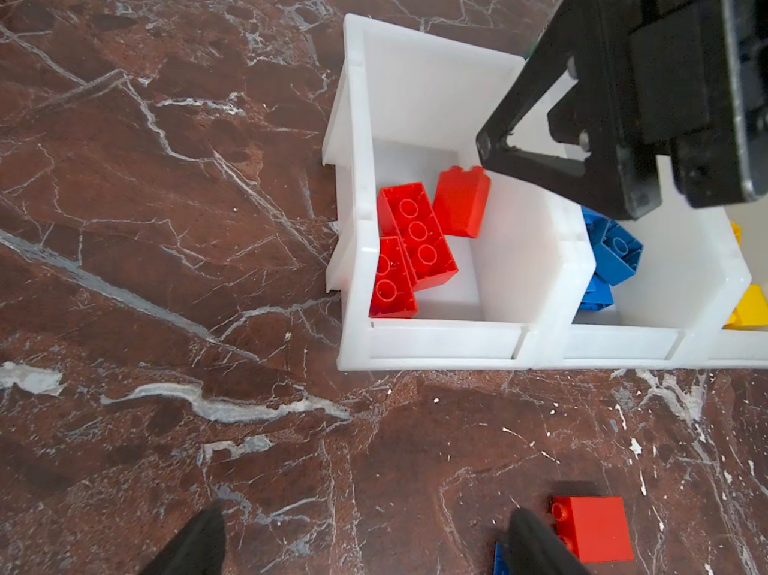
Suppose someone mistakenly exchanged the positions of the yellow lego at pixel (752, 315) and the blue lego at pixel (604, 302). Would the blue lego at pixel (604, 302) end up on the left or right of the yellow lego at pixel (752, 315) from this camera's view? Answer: right
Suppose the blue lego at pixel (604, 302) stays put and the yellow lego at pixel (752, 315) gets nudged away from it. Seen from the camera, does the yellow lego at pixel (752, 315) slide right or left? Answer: right
